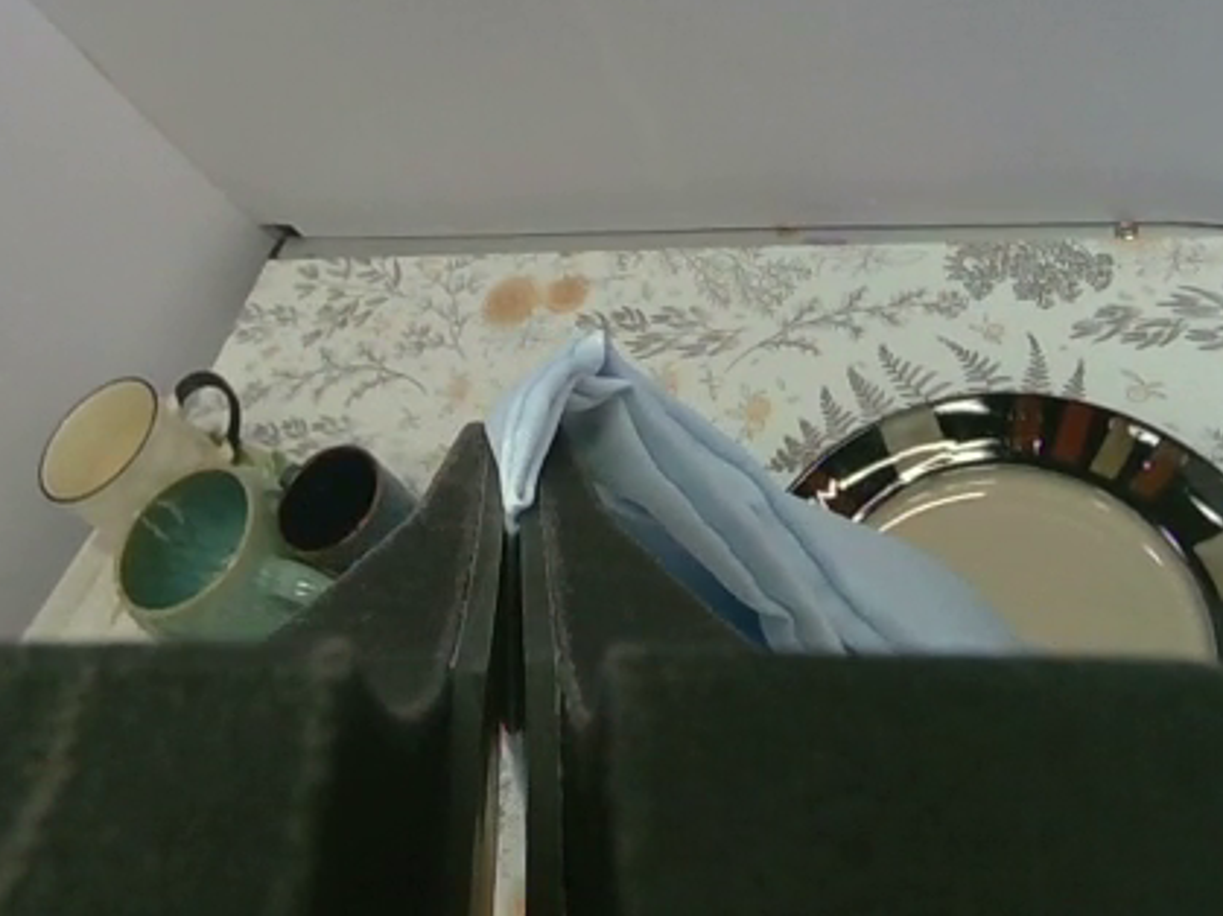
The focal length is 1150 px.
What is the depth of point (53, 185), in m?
0.772
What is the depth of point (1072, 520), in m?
0.491
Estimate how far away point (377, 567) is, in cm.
9.6
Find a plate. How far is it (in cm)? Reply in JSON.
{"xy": [1087, 523], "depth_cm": 48.7}
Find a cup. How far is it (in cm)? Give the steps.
Location: (191, 584)
Endpoints: (132, 611), (273, 527)
Size in pixels = sqrt((273 - 132)**2 + (611 - 527)**2) = 164 px
True size ~ 8.7 cm
Distance from the camera = focal length * true size / size in pixels = 1150 * 8.7 / 164 = 61.0 cm
